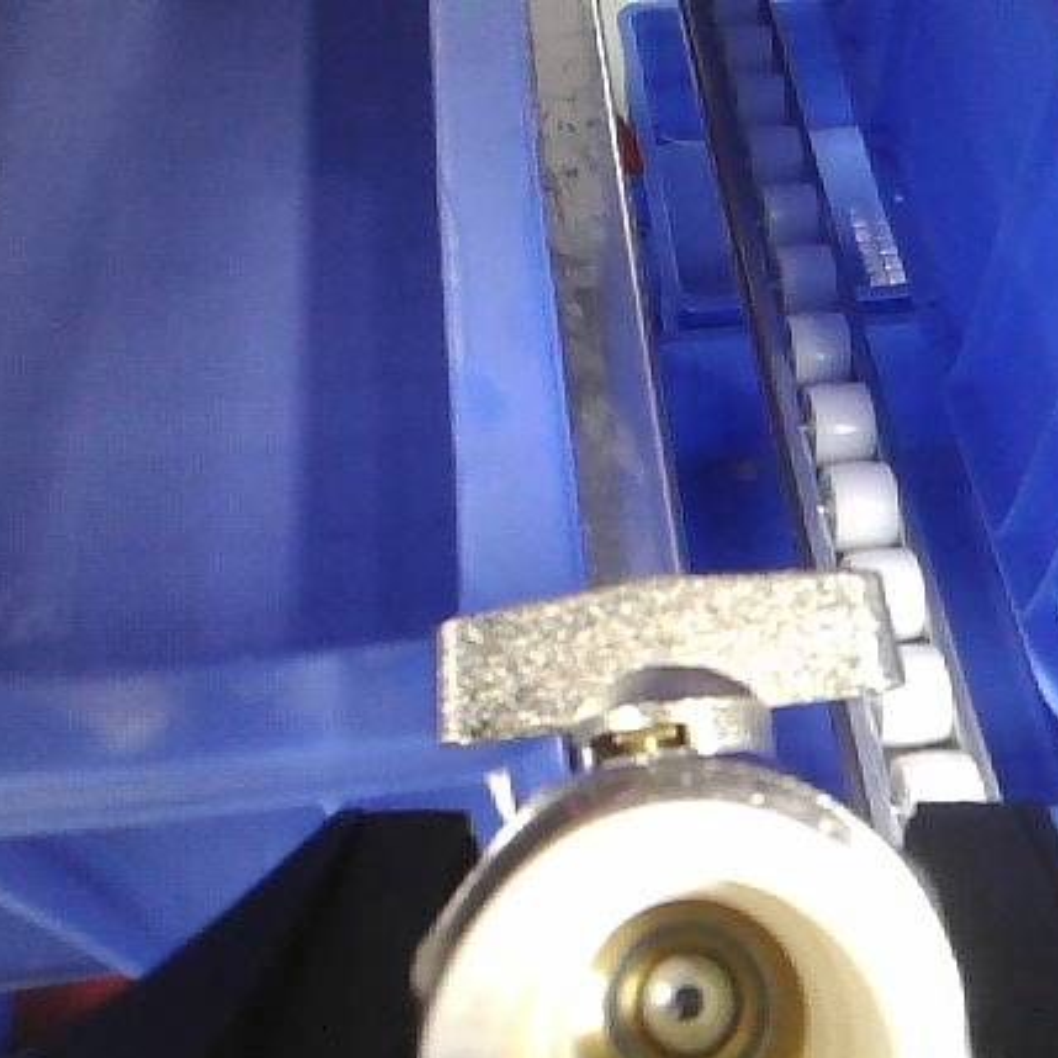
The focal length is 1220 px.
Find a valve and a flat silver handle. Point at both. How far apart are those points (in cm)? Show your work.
Valve: at (694, 948), depth ≈ 9.0 cm
Flat silver handle: at (652, 662), depth ≈ 11.5 cm
Gap across the image ≈ 1.9 cm
Depth gap = 11.5 - 9.0 = 2.5 cm
Distance = √(gap across the image² + depth gap²) = √(1.9² + 2.5²) = 3.1 cm
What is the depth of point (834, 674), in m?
0.12
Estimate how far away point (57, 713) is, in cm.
18.3
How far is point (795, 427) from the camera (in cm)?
42.4
